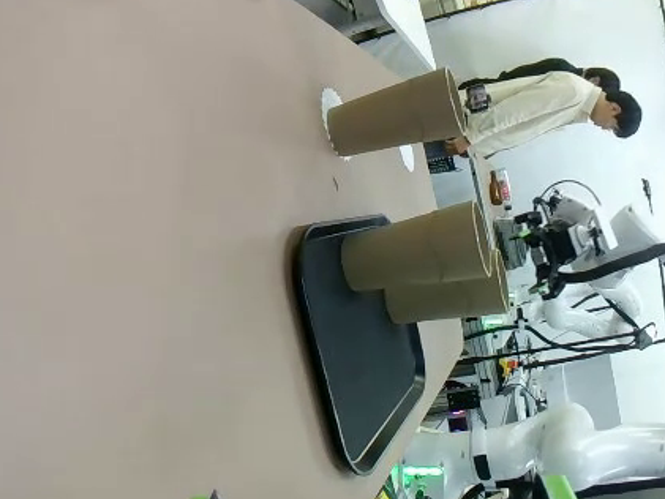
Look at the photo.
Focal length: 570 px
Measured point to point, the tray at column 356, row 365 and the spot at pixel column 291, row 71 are 13.4 in apart.
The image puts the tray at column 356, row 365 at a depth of 24.2 in.
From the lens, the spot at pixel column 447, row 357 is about 41.6 in away.
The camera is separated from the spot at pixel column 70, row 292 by 11.1 in.
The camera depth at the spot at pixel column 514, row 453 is 38.5 in.
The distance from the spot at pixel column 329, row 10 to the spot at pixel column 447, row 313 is 105.1 in.
